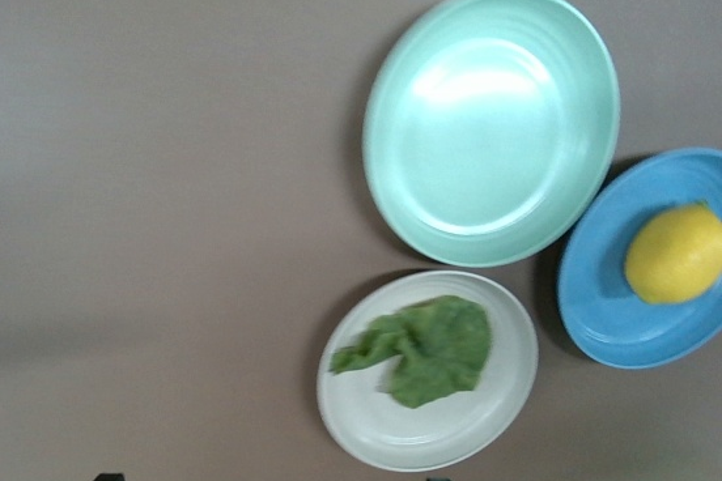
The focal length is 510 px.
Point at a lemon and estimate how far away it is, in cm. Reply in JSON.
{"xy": [674, 256], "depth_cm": 40.5}
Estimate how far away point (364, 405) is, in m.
0.457
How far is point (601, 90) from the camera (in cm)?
38.5
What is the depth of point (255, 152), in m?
0.379
